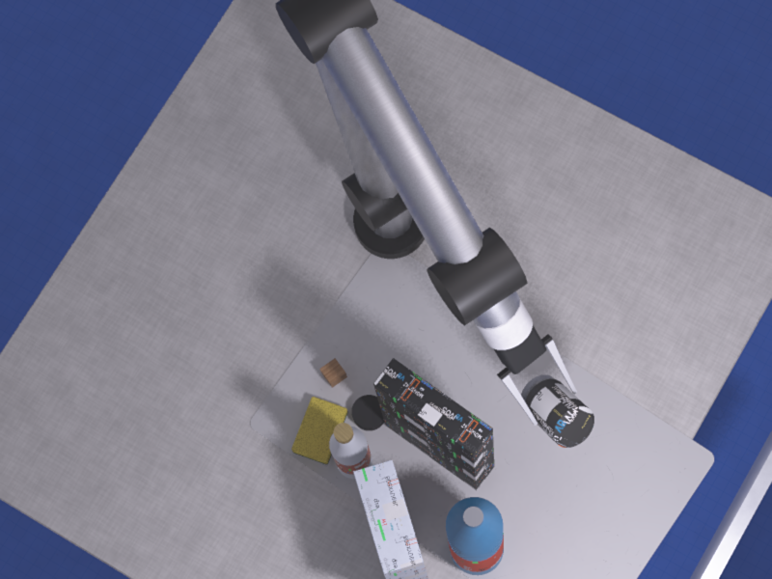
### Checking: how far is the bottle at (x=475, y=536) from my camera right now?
Approximately 2.88 metres

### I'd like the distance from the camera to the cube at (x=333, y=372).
Approximately 3.22 metres

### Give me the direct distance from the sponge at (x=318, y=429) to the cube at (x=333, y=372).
Approximately 0.10 metres

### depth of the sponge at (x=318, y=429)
Approximately 3.20 metres

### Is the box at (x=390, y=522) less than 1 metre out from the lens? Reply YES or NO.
NO

